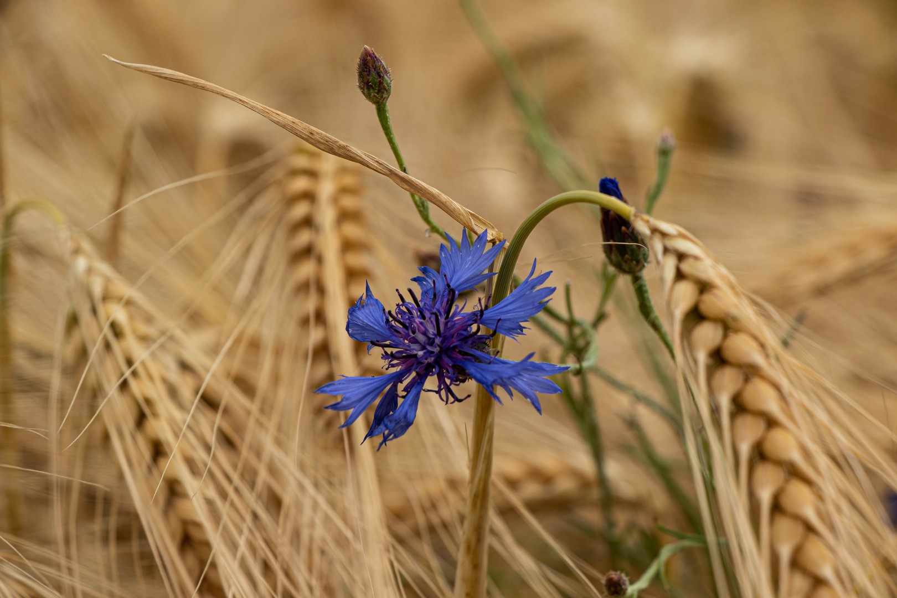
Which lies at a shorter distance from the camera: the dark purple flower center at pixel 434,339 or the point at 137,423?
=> the dark purple flower center at pixel 434,339
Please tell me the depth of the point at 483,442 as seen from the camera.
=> 135 mm
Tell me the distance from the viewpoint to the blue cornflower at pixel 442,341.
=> 128 mm
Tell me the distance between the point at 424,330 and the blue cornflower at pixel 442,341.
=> 4 mm
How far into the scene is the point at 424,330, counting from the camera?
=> 128 mm
